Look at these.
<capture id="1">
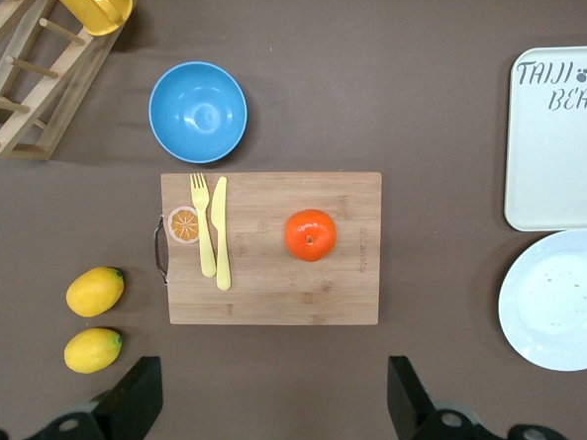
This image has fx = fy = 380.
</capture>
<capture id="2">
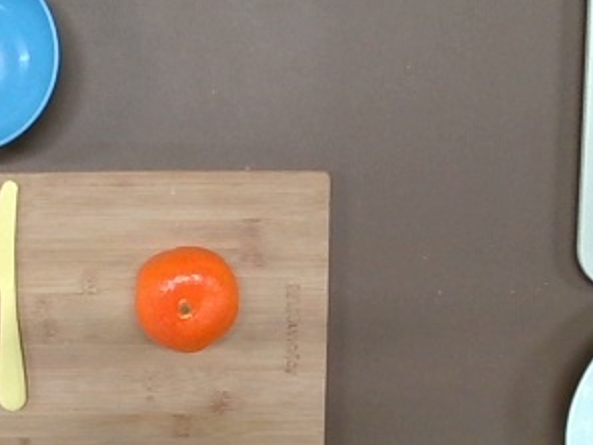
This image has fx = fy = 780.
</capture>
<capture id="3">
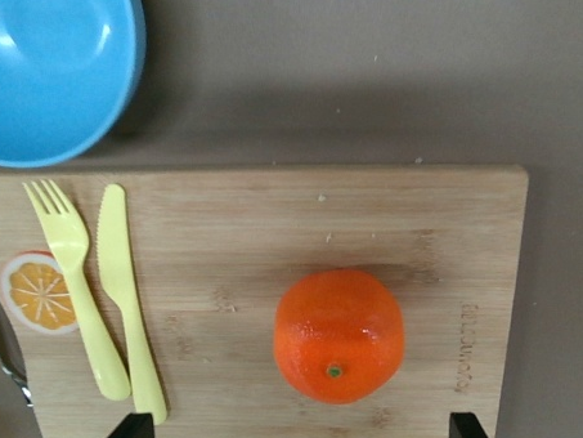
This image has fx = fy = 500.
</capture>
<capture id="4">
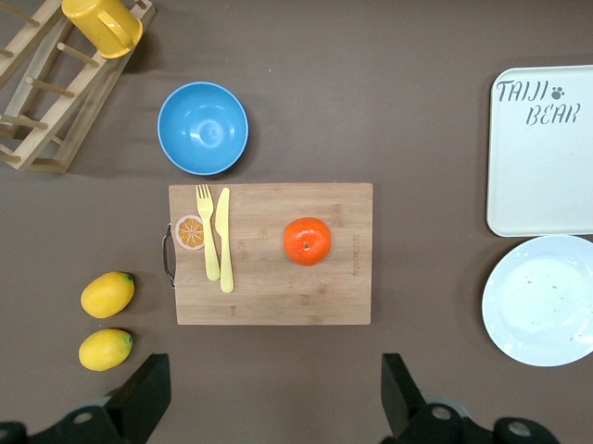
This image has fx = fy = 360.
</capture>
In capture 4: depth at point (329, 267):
23.3 inches
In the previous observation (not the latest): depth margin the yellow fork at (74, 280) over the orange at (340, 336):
2.5 inches
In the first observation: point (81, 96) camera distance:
22.3 inches
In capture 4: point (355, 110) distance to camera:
22.5 inches
